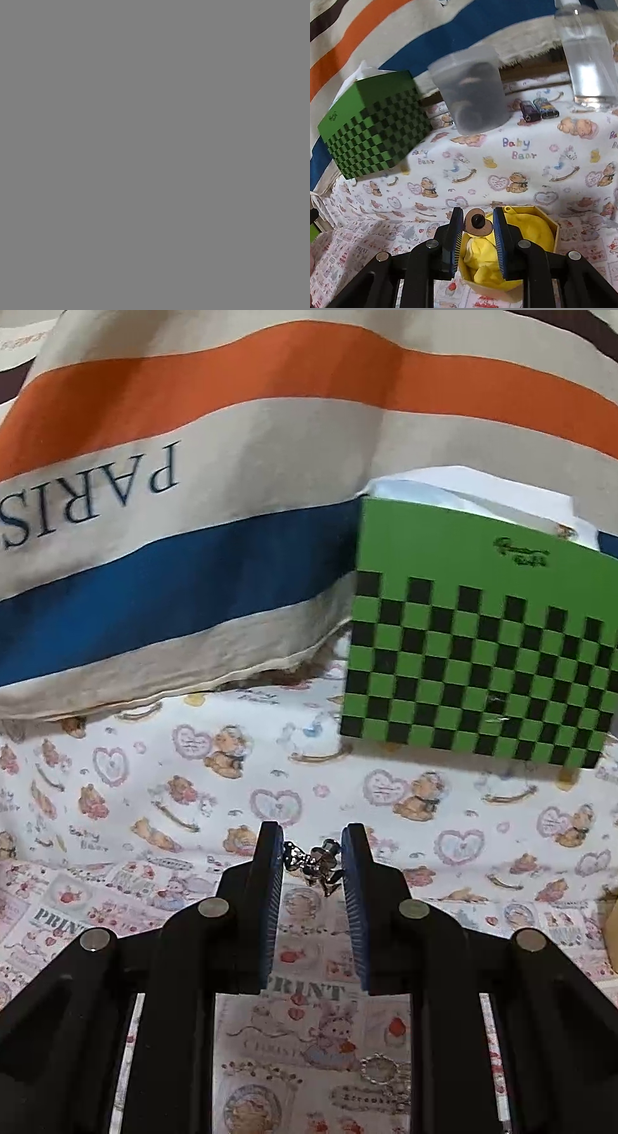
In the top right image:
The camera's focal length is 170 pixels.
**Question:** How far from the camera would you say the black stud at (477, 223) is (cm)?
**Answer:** 11.4 centimeters

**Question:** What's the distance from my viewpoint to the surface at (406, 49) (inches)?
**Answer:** 9.6 inches

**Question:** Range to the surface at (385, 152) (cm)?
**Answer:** 21.2 centimeters

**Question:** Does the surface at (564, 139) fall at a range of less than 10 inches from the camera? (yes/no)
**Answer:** yes

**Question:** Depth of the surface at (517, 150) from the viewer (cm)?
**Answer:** 17.9 centimeters

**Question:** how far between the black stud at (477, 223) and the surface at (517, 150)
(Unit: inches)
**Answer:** 3.9 inches

